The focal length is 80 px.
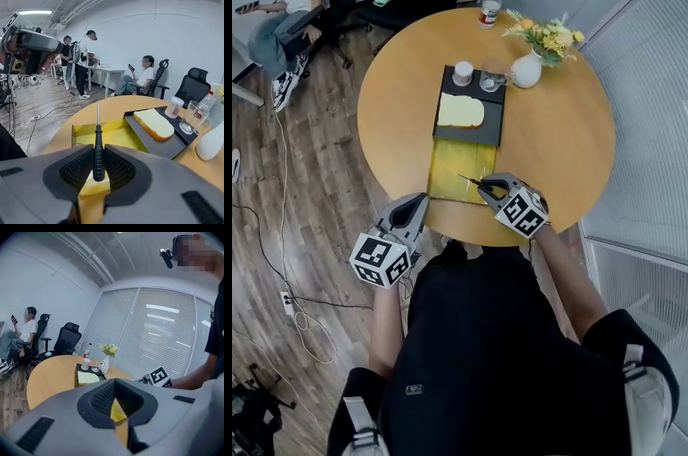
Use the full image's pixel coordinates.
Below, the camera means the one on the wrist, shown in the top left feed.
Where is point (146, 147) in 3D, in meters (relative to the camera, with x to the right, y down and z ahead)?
(0.097, 0.097, 0.211)

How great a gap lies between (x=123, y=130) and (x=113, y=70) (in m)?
1.79

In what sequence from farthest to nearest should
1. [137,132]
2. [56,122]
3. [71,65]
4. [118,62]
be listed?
[118,62]
[71,65]
[56,122]
[137,132]

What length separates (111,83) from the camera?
240.1cm

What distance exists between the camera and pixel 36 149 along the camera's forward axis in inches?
29.09

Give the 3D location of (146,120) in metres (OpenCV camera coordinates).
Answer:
(0.116, 0.031, 0.269)

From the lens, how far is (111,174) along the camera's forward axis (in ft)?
0.30

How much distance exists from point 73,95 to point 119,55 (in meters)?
1.69

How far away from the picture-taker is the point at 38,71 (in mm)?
129

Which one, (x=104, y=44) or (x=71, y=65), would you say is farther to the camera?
(x=104, y=44)

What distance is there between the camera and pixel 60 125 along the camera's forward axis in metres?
1.17

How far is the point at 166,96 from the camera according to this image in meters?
1.57

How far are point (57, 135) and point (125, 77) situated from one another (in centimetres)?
146.3

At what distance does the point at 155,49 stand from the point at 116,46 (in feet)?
3.42

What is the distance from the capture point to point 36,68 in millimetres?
126

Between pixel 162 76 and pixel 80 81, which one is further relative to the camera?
pixel 80 81

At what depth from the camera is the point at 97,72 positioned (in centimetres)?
264.5
